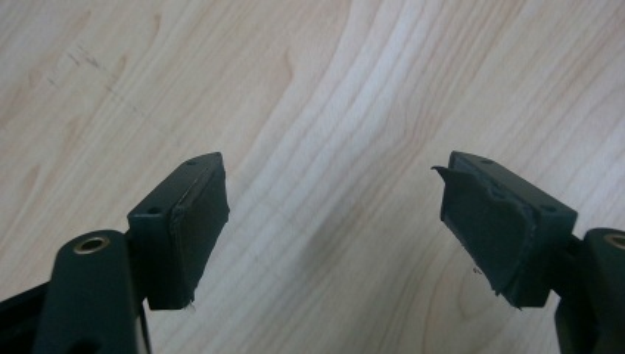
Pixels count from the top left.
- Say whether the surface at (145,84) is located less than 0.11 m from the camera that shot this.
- no
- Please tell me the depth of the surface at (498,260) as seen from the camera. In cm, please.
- About 7.8 cm.
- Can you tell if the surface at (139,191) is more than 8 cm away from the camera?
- yes
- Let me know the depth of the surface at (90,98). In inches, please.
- Somewhere near 7.6 in.
